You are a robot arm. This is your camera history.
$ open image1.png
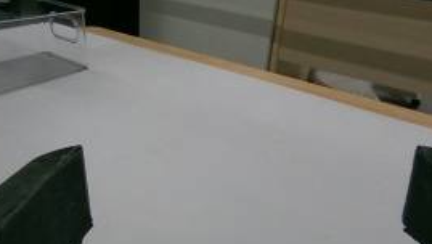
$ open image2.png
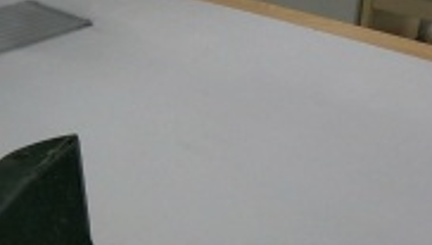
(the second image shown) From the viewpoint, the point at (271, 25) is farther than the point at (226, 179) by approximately 21 centimeters.
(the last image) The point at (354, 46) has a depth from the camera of 43 centimeters.
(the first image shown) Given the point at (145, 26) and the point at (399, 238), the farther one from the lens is the point at (145, 26).
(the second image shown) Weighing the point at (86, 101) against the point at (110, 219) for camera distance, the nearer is the point at (110, 219).
